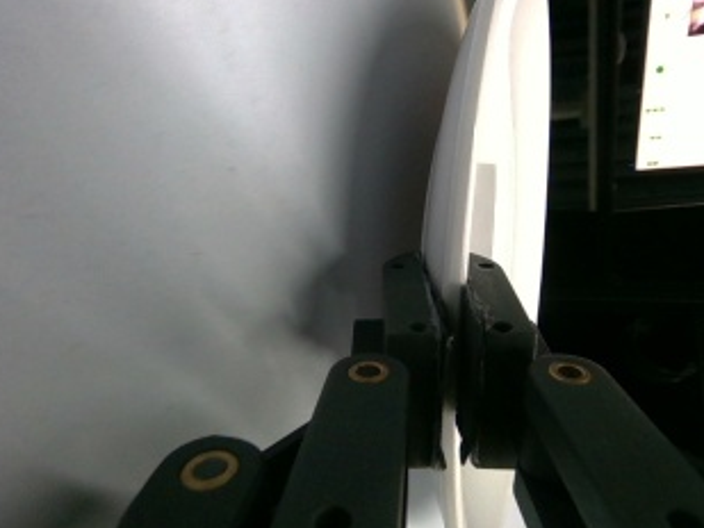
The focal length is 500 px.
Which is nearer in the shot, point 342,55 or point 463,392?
point 463,392

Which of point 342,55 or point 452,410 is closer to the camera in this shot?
point 452,410

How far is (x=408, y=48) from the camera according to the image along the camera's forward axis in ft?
0.512

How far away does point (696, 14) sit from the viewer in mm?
1139

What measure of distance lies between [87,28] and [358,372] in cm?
5.7

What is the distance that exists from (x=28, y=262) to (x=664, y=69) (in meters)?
1.583

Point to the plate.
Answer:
[488,162]

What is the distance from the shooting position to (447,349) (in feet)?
0.284

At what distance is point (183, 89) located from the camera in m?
0.078

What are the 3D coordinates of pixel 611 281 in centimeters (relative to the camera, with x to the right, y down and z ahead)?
(74.7, 4.9, 135.8)

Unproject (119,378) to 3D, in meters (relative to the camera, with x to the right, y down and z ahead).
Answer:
(-0.032, 0.016, 0.070)

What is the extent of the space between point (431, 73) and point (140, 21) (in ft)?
0.410

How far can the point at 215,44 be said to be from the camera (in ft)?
0.273

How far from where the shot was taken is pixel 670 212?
1298 millimetres

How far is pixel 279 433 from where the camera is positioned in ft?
0.340

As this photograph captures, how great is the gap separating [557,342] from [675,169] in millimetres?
666

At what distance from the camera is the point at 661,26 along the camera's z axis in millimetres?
1178

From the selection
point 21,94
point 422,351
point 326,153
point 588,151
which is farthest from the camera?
point 588,151
